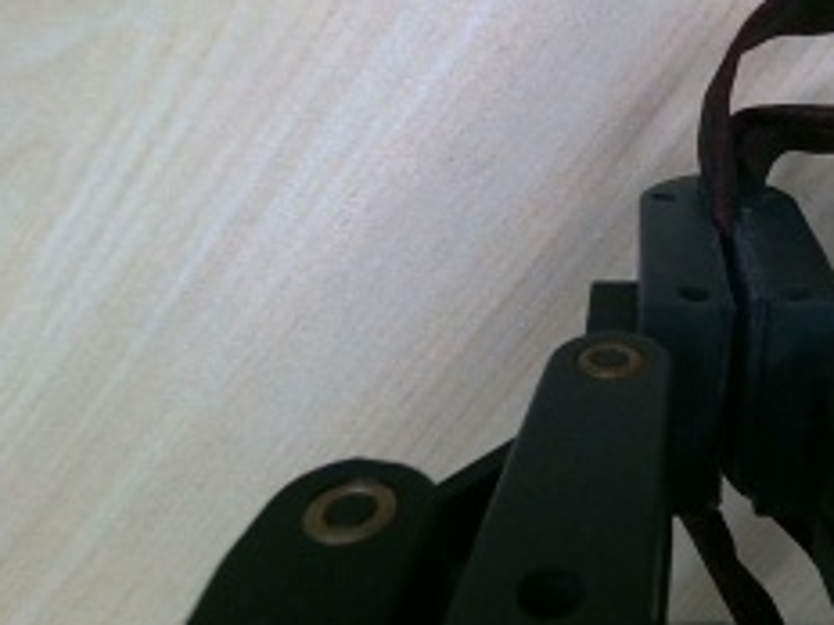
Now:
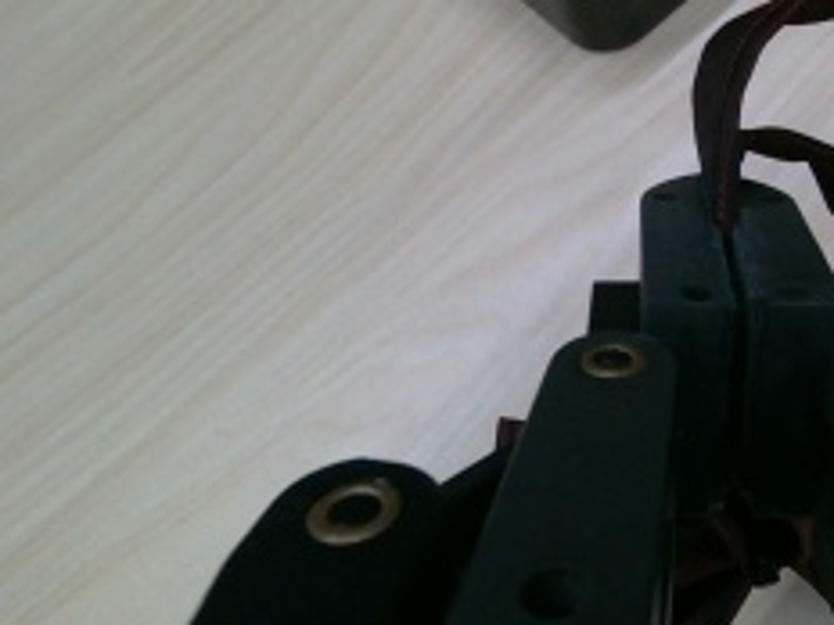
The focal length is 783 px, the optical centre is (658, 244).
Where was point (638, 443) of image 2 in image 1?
on the gripper
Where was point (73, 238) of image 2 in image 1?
out of view
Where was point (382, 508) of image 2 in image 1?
on the gripper
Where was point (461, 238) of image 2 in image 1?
out of view
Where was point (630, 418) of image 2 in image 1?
on the gripper
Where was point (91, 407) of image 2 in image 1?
out of view
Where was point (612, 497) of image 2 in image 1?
on the gripper
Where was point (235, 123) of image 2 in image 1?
out of view
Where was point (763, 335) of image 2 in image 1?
on the gripper
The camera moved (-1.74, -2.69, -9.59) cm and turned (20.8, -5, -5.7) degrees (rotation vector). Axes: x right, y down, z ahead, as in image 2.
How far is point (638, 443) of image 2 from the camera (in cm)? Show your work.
Same point in image 1: it moves with the camera, so can't triangulate
Estimated depth ≈ 6.5 cm
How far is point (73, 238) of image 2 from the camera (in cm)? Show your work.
Same point in image 1: out of view, so can't triangulate
Estimated depth ≈ 27.5 cm
